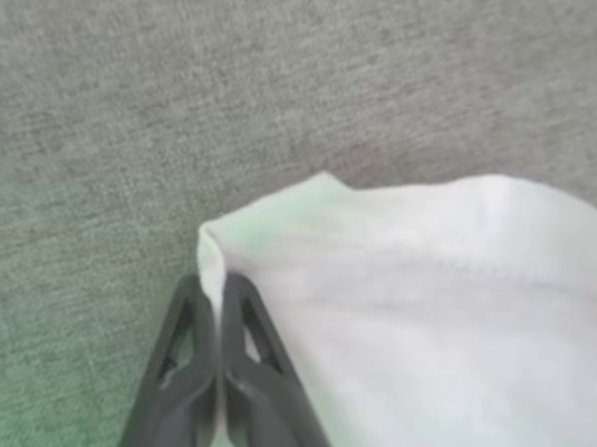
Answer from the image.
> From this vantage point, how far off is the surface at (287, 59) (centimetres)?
10.7 cm
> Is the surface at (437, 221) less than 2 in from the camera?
nope
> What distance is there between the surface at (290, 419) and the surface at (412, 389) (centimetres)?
4.7 cm
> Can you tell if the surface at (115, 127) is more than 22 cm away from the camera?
nope
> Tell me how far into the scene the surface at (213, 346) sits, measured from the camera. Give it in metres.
0.080 m
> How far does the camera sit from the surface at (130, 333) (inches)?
3.9 in
